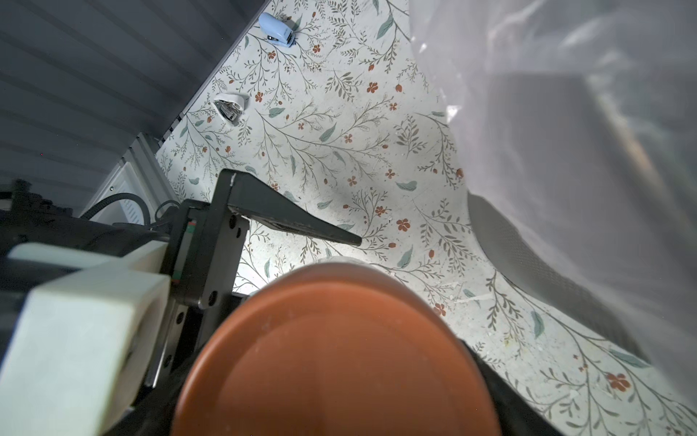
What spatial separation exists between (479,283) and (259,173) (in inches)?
13.90

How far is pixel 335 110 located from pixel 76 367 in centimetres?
37.6

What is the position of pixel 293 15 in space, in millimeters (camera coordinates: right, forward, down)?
(-79, 433, -330)

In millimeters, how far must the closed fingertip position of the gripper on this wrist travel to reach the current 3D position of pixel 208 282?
77

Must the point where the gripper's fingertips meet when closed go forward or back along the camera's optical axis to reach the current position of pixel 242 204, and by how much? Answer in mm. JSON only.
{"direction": "forward", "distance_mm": 36}

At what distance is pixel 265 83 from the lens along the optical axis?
17.02 inches

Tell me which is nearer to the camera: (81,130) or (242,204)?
(242,204)

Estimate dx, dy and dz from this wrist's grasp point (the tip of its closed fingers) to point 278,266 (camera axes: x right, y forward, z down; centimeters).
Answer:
(-9.1, 27.9, 2.4)

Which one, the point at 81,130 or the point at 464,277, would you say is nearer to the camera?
the point at 464,277

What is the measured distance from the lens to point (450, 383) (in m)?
0.062

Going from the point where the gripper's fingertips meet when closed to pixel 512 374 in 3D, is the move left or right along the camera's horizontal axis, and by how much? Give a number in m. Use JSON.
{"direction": "right", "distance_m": 0.188}

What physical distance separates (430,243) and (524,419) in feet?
0.853

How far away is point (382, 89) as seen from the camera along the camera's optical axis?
35.9 centimetres

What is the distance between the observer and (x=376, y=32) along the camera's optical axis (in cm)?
37.3

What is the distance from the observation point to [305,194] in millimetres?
377

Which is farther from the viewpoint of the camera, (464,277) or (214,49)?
(214,49)

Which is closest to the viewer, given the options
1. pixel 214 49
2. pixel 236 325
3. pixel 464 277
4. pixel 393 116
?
pixel 236 325

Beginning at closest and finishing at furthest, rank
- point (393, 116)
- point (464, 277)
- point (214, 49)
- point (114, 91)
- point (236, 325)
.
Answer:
point (236, 325)
point (464, 277)
point (393, 116)
point (114, 91)
point (214, 49)

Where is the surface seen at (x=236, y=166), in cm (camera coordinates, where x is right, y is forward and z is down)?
(-17.8, 43.1, -7.8)

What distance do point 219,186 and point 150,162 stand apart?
0.502 meters

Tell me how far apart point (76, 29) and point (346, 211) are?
0.502 m

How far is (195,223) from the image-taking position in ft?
0.425

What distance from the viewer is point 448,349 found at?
0.204ft

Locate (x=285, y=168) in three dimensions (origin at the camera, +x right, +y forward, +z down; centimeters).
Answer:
(-8.4, 39.5, -7.0)

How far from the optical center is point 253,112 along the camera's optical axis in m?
0.431

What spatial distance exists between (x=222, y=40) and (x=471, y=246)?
1.976 feet

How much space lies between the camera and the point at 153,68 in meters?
0.477
